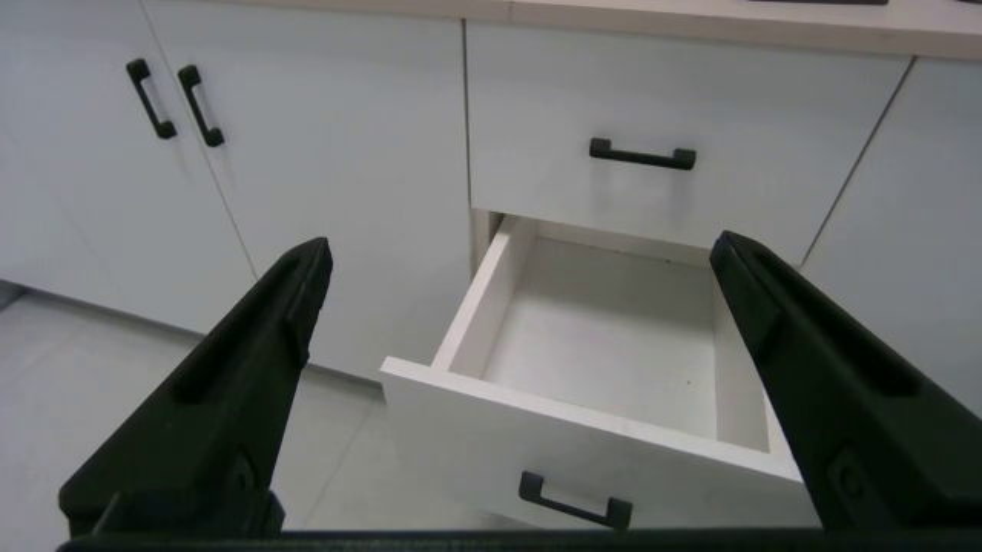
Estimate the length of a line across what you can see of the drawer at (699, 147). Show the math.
Actual size ≈ 37.1 cm
Edges: (469, 129), (855, 160)
Size in pixels = √((855 - 469)² + (160 - 129)²) = 387 px
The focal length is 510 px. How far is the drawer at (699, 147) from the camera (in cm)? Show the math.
Distance = focal length × actual size / size in pixels = 510 × 37.1 / 387 = 48.9 cm
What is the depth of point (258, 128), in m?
0.628
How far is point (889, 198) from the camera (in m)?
0.470
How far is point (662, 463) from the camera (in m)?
0.399
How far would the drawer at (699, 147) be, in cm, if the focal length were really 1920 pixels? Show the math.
Distance = focal length × actual size / size in pixels = 1920 × 37.1 / 387 = 184.1 cm
